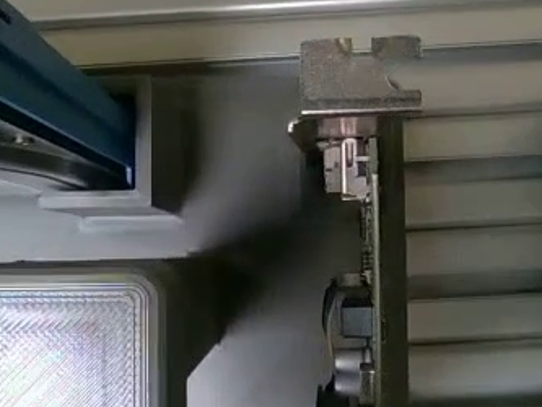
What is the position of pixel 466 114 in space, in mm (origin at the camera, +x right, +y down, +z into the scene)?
(70, -32, 228)

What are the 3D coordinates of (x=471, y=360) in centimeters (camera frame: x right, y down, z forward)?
(7.0, 5.5, 22.1)

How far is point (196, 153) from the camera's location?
8.80 inches

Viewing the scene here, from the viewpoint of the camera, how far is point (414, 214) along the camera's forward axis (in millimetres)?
226

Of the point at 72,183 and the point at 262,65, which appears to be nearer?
the point at 72,183

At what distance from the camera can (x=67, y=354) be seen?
3.19 inches

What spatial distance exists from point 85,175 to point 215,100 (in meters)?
0.064

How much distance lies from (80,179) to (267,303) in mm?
77

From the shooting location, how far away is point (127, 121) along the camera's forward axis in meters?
0.188

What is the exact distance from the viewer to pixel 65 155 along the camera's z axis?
160 mm

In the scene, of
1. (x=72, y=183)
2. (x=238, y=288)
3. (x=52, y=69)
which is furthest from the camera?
(x=238, y=288)

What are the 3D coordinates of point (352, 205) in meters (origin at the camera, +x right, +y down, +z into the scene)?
(0.028, 0.001, 0.220)

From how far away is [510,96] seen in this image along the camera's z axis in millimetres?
227

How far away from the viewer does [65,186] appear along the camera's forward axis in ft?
0.598

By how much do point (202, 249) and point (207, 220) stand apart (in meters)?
0.010

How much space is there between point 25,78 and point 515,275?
0.570 ft

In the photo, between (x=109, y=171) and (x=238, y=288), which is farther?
(x=238, y=288)

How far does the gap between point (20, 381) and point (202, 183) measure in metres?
0.145

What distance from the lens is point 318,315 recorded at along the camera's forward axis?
21.8cm

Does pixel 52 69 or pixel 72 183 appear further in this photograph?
pixel 72 183

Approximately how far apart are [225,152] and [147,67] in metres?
0.044

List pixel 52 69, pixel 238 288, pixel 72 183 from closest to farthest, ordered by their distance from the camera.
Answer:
pixel 52 69 → pixel 72 183 → pixel 238 288

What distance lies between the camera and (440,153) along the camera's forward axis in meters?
0.227
